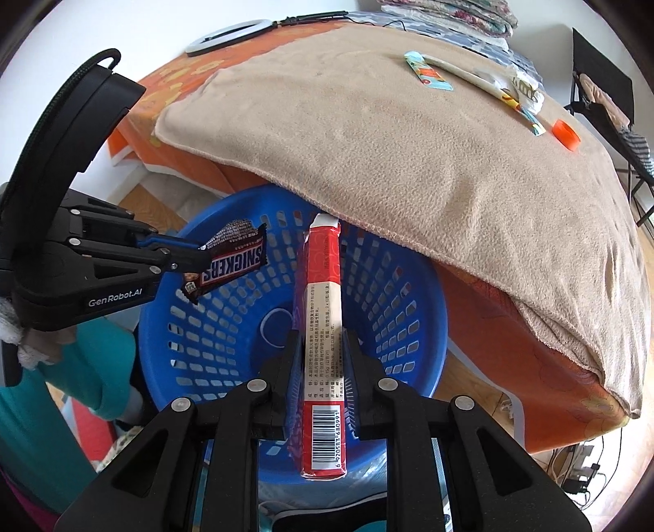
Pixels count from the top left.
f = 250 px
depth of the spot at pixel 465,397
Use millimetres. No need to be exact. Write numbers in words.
sixty-five millimetres
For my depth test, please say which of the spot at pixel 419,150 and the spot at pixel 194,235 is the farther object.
the spot at pixel 194,235
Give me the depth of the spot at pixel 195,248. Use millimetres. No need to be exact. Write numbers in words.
one hundred sixty-six millimetres
